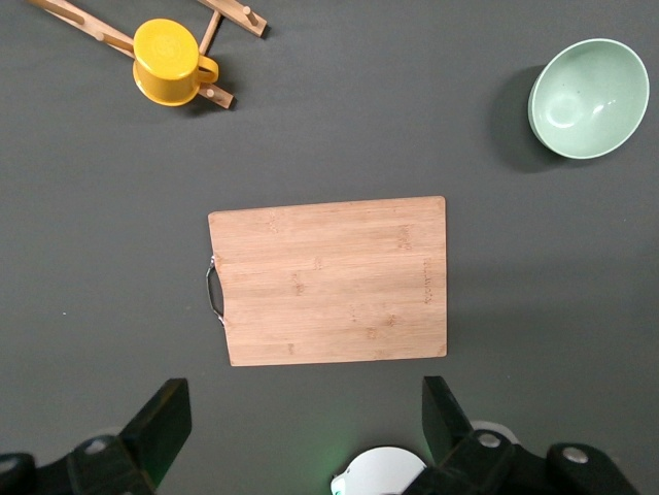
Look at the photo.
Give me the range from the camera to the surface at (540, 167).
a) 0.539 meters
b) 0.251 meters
a
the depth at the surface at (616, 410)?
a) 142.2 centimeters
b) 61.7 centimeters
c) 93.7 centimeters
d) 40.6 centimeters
b
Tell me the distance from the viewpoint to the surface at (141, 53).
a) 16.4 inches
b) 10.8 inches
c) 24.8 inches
a
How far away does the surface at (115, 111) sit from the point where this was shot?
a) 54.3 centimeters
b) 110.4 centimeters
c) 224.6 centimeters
a
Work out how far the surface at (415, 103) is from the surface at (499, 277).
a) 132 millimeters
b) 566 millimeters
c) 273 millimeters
c
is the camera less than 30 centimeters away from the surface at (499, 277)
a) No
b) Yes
a
